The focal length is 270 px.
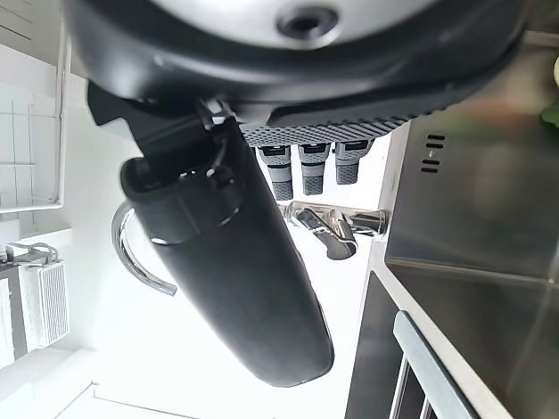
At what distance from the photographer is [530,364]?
18.3 cm

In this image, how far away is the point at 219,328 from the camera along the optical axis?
74 millimetres

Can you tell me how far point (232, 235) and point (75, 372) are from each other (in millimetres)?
2227

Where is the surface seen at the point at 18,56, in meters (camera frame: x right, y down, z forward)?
(-1.131, -0.662, 1.145)

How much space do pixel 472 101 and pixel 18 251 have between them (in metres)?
1.710

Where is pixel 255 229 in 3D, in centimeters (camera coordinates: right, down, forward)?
(-0.6, 0.5, 6.3)

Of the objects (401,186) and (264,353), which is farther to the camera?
(401,186)

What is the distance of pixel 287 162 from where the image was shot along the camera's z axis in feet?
0.500

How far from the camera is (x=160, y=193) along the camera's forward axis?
0.182 ft

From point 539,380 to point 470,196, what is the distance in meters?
0.222

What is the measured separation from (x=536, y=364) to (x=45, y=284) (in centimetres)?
164.0

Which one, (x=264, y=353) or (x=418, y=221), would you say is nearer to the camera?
(x=264, y=353)

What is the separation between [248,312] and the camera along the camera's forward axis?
0.070 meters

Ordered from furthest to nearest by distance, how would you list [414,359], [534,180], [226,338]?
1. [534,180]
2. [414,359]
3. [226,338]

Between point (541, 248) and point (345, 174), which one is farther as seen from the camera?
point (541, 248)

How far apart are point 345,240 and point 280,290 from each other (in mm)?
286

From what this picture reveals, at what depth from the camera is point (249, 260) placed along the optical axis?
0.064m

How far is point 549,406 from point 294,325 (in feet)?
0.593

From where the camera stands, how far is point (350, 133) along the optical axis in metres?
0.091

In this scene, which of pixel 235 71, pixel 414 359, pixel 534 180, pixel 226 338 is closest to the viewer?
pixel 235 71

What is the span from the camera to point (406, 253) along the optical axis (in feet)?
1.146

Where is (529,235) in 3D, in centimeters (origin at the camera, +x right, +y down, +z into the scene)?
(31.1, 3.3, 33.2)

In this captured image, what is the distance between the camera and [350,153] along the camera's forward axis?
0.153 metres
